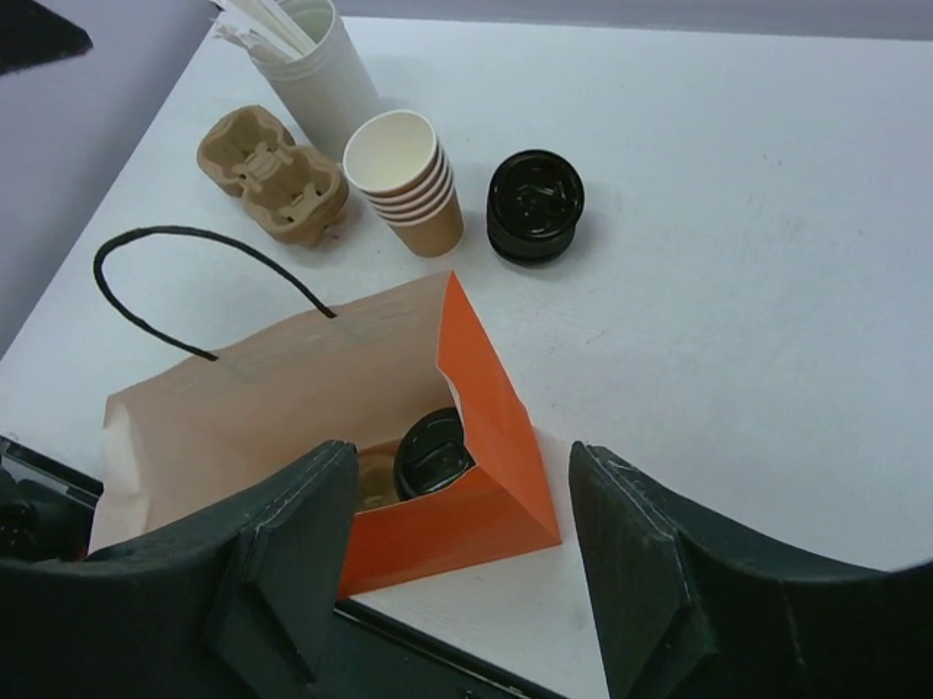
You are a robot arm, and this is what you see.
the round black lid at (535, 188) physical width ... 0.09 meters.
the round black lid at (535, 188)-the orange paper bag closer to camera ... The orange paper bag.
